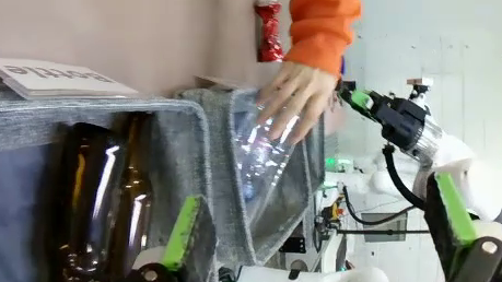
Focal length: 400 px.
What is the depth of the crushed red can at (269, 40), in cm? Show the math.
Real span ≈ 11.9 cm
Edge pixels: (267, 2), (271, 62)
Span in the image = sqrt((271 - 267)^2 + (62 - 2)^2) = 60 px
Distance from the camera = focal length * real span / span in the image = 400 * 11.9 / 60 = 79.3 cm
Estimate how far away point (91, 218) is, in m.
0.265
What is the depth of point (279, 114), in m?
0.521
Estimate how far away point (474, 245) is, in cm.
9.5
